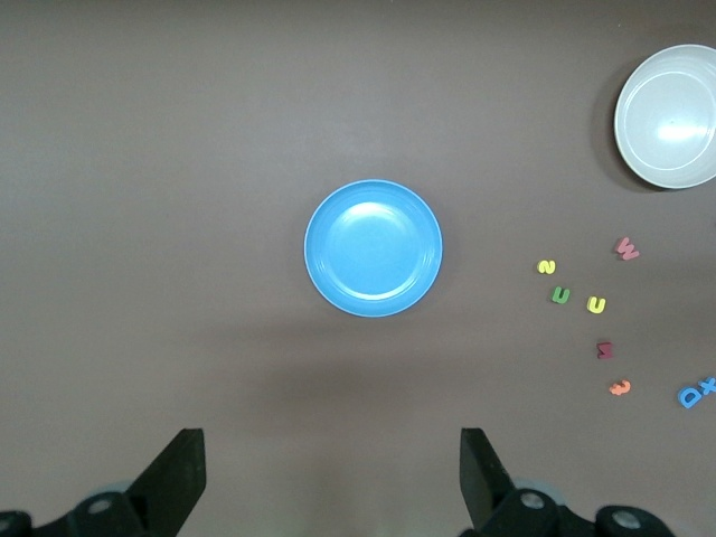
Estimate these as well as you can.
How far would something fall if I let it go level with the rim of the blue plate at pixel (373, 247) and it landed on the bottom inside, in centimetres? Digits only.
1.8

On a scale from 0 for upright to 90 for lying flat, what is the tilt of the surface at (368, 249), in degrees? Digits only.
89

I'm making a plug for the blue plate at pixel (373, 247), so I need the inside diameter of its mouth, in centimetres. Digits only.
18.5

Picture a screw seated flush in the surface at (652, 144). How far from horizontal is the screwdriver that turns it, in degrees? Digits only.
90

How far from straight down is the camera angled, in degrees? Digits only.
7

